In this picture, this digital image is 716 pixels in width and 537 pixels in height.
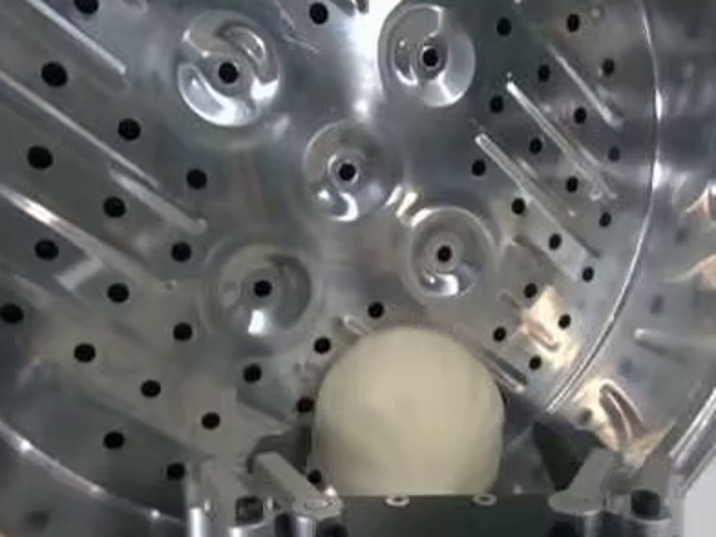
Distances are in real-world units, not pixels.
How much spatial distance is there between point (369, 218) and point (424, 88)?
51mm

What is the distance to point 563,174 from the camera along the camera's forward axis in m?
0.247

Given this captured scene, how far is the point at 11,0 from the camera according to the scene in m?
0.180

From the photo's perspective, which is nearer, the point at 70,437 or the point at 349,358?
the point at 70,437

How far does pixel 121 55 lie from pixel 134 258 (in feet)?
0.207

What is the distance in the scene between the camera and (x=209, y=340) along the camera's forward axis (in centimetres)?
21.9

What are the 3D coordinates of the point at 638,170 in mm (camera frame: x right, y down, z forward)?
(121, -42, 255)

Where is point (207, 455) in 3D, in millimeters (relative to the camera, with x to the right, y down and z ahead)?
(-56, 70, 226)

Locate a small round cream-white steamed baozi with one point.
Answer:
(408, 421)

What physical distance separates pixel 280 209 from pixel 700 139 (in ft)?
0.549

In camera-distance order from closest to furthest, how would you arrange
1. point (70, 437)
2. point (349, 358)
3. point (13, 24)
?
point (13, 24) → point (70, 437) → point (349, 358)

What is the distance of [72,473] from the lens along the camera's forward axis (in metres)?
0.210

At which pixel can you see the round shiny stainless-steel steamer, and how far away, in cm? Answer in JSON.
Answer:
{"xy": [141, 231], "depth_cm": 20.4}

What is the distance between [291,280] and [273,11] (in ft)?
0.295

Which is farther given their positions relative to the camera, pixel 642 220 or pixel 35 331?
pixel 642 220

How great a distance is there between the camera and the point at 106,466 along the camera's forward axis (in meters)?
0.217

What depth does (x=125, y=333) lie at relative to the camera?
0.210 metres

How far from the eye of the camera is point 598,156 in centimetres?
25.0

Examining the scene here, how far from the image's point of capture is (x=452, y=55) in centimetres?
22.2
